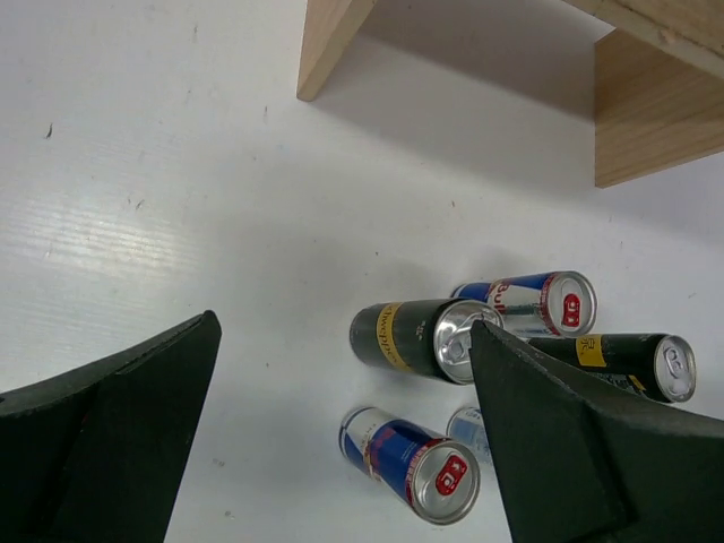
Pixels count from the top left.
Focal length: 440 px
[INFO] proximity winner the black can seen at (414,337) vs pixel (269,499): The black can seen at (414,337).
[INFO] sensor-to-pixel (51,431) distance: 7.0 cm.
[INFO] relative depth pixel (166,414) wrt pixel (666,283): -47.7 cm.
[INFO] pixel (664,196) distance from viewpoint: 60.7 cm.
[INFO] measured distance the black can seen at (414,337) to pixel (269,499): 19.5 cm.
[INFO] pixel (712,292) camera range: 62.9 cm.
